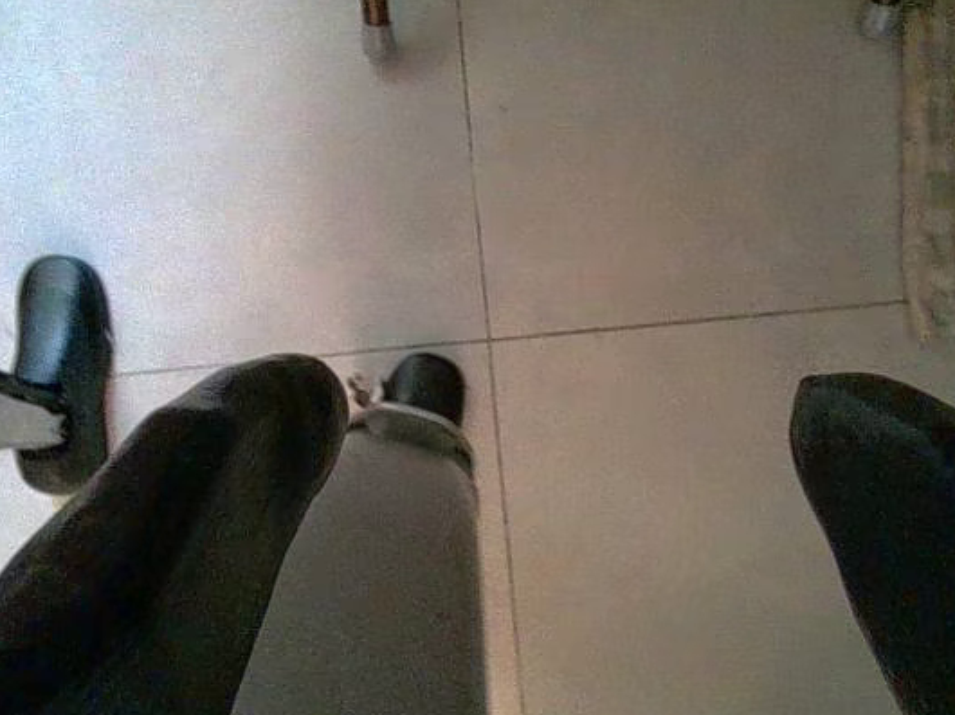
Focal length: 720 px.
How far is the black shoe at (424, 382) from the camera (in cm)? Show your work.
Real size ≈ 6.2 cm
Opposite edges: (394, 372), (463, 396)
Apparent size = √((463 − 394)² + (396 − 372)²) = 73 px
Depth = focal length × real size ÷ apparent size = 720 × 6.2 ÷ 73 = 61.2 cm
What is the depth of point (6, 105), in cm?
59.8
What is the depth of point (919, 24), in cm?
60.9
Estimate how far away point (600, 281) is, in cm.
61.7
